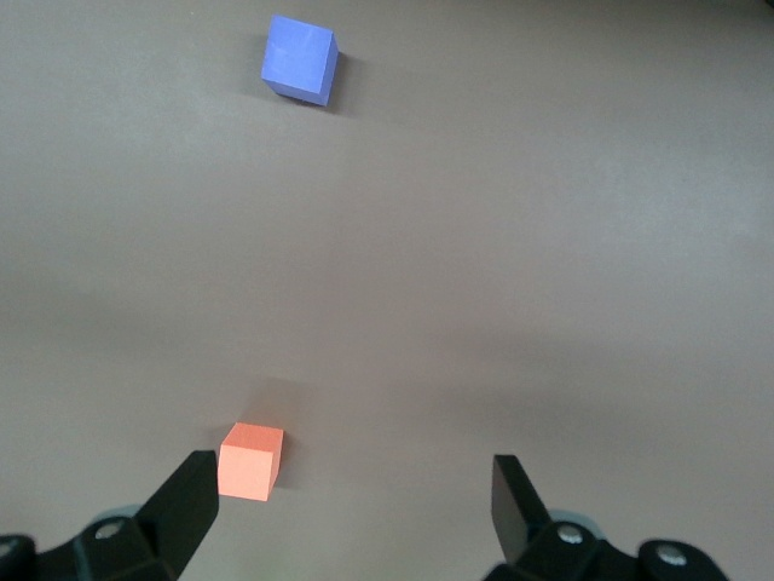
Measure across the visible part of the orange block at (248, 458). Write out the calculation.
Real size ≈ 8.3 cm
Opposite edges: (243, 498), (254, 425)
Apparent size = sqrt((254 - 243)^2 + (498 - 425)^2) = 74 px
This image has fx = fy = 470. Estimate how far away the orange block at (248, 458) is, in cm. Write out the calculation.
Depth = focal length * real size / apparent size = 470 * 8.3 / 74 = 52.7 cm
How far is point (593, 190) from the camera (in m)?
0.54
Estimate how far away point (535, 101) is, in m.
0.52
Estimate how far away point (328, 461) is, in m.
0.60
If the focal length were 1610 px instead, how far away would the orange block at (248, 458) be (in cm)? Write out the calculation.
Depth = focal length * real size / apparent size = 1610 * 8.3 / 74 = 180.6 cm
